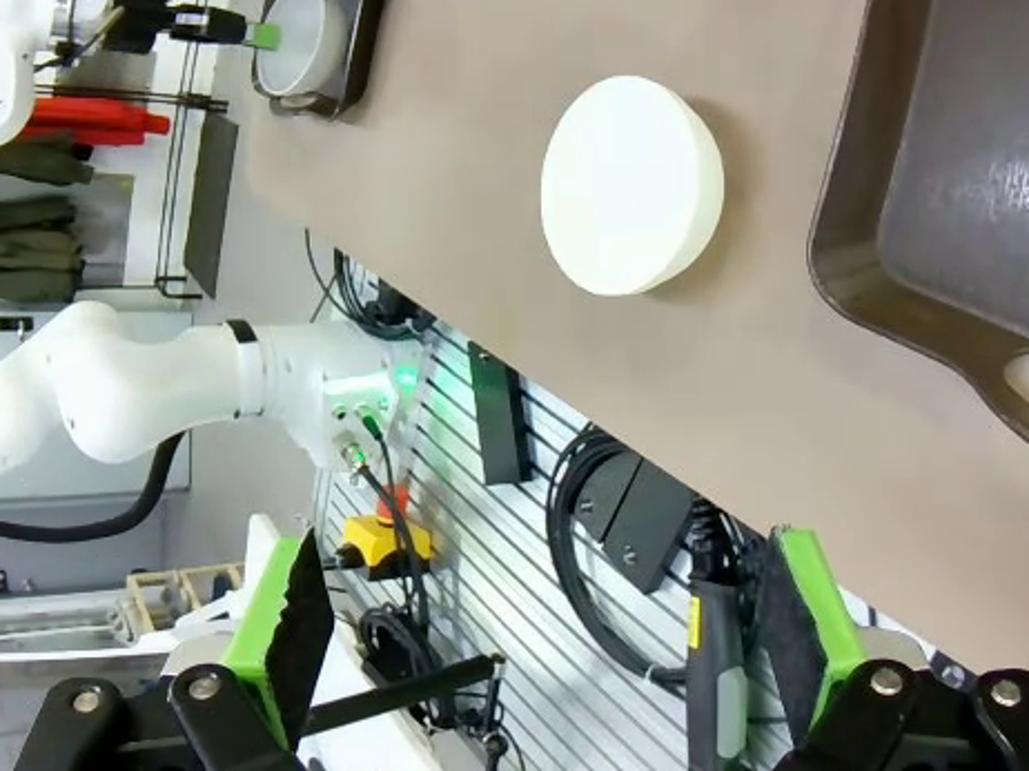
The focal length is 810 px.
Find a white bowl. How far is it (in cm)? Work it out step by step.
Pixel: (635, 188)
Endpoints: (632, 76), (632, 293)
Apparent size = 293 - 76 = 217 px
True size ≈ 10.9 cm
Distance from the camera = focal length × true size / apparent size = 810 × 10.9 / 217 = 40.7 cm
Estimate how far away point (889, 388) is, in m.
0.34
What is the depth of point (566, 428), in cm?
72.5
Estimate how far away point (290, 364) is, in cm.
88.4
